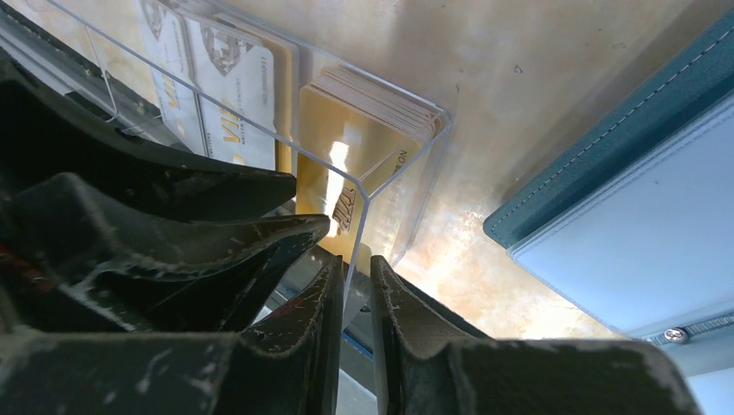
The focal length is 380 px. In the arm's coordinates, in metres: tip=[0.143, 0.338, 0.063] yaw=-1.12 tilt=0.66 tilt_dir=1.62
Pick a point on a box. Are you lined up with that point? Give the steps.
Box: at (400, 187)
Going straight down, the gripper lands at: (399, 222)
Gap right in the picture ≈ 0.001 m
Gap up in the picture ≈ 0.021 m
Picture right, in the arm's axes = (cos(yaw), sin(yaw)) = (cos(-1.12), sin(-1.12)) = (0.436, -0.900)
Picture up, in the arm's axes = (-sin(yaw), cos(yaw)) = (0.900, 0.436)
Move = gap right · picture right + gap up · picture up = 0.001 · (0.436, -0.900) + 0.021 · (0.900, 0.436) = (0.019, 0.008) m
New position = tip + move = (0.143, 0.338) + (0.019, 0.008) = (0.162, 0.346) m
Distance to move = √(0.019² + 0.008²) = 0.021 m
Lined up (within 0.02 m)? 0.021 ≥ 0.02, so no
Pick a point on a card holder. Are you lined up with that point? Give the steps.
Card holder: at (623, 198)
Going straight down, the gripper lands at: (399, 222)
Gap right in the picture ≈ 0.075 m
Gap up in the picture ≈ 0.045 m
Picture right, in the arm's axes = (cos(yaw), sin(yaw)) = (cos(-1.12), sin(-1.12)) = (0.436, -0.900)
Picture up, in the arm's axes = (-sin(yaw), cos(yaw)) = (0.900, 0.436)
Move = gap right · picture right + gap up · picture up = 0.075 · (0.436, -0.900) + 0.045 · (0.900, 0.436) = (0.073, -0.048) m
New position = tip + move = (0.143, 0.338) + (0.073, -0.048) = (0.216, 0.290) m
Distance to move = √(0.073² + (-0.048)²) = 0.087 m
Lined up (within 0.02 m)? 0.087 ≥ 0.02, so no
